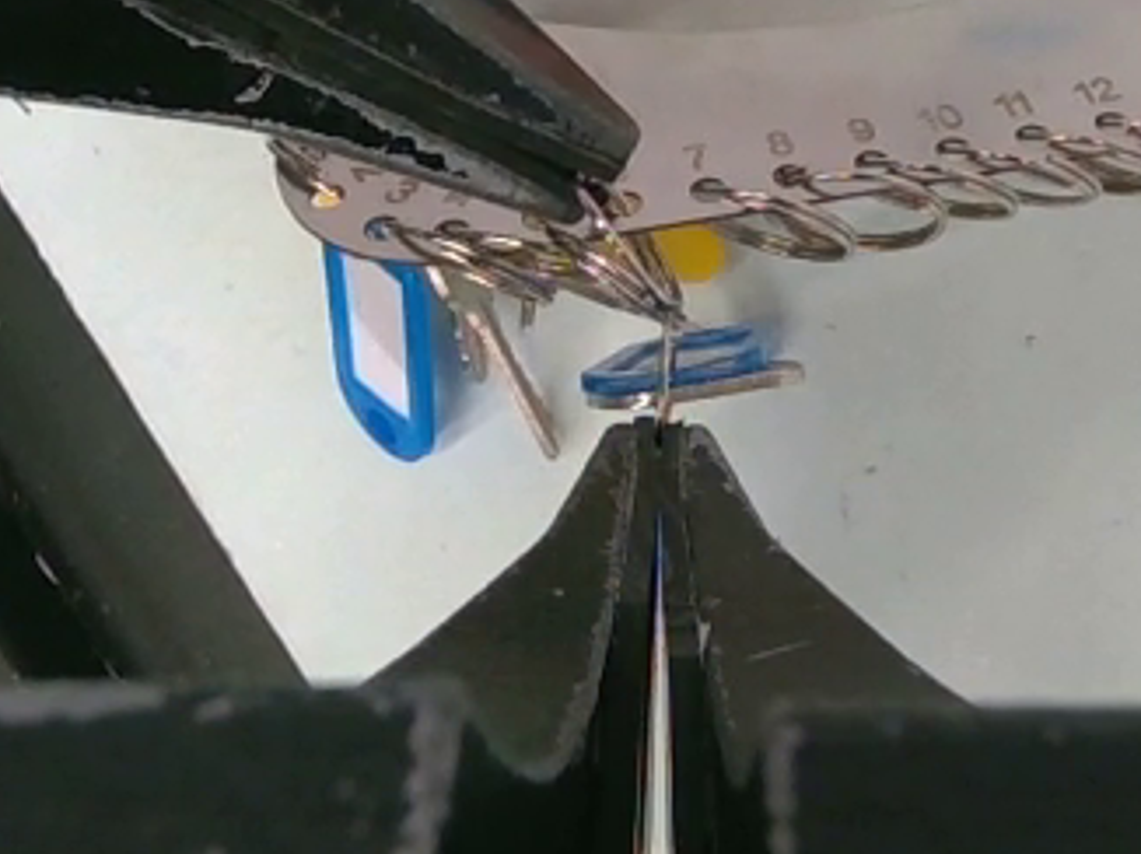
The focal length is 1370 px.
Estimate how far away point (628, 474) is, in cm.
12.5
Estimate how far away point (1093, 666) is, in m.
0.220
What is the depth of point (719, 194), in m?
0.161
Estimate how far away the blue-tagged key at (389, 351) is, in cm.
23.8
